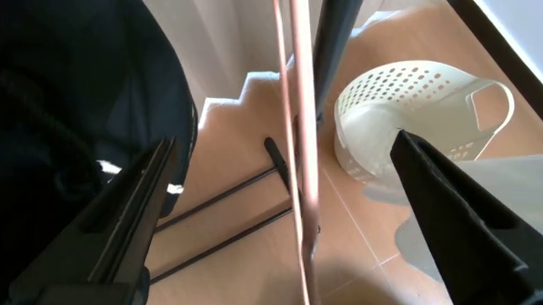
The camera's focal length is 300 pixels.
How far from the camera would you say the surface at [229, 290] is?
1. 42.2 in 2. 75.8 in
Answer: 1. 42.2 in
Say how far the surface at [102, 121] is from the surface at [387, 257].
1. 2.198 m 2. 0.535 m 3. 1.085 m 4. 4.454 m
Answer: 3. 1.085 m
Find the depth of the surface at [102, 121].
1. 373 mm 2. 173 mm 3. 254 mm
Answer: 3. 254 mm
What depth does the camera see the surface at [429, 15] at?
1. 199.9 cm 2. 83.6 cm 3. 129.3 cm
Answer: 3. 129.3 cm
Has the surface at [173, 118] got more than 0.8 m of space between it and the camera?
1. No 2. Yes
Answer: 1. No
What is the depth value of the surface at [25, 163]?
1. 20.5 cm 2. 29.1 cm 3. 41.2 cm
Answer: 1. 20.5 cm
